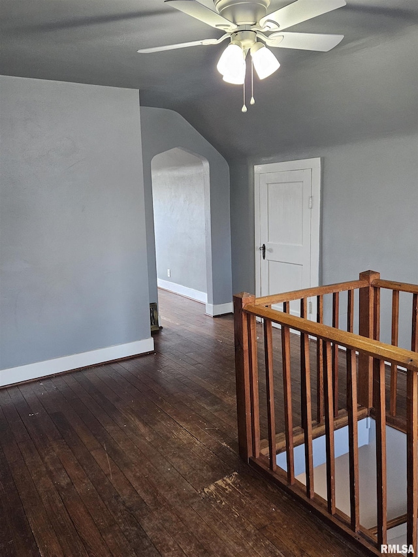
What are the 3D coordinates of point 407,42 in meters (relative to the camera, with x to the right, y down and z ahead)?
(1.19, -1.41, 2.64)

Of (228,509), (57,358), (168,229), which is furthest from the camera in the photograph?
(168,229)

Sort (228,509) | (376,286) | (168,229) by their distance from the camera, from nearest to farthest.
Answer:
(228,509), (376,286), (168,229)

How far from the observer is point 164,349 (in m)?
4.45

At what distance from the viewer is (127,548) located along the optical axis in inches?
74.7

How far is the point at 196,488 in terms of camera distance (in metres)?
2.28

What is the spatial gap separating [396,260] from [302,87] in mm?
1585

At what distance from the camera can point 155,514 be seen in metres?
2.10

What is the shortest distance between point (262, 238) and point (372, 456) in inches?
104

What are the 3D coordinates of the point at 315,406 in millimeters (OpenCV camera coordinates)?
(757, 907, 3133)

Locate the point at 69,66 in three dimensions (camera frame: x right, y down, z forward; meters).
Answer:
(-1.01, -1.53, 3.20)

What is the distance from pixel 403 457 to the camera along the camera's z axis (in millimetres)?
2863

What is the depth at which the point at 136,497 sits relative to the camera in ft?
7.31

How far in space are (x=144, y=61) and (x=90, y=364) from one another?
8.37ft

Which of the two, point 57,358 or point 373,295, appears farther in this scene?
point 57,358

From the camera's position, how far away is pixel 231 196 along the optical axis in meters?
5.41

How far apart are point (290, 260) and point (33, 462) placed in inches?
122

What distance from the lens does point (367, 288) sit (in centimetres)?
267

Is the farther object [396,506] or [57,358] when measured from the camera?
[57,358]

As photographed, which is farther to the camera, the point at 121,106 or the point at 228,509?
the point at 121,106

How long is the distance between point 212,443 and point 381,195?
2.40 metres

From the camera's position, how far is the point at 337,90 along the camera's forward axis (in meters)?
3.36

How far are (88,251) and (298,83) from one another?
2222mm
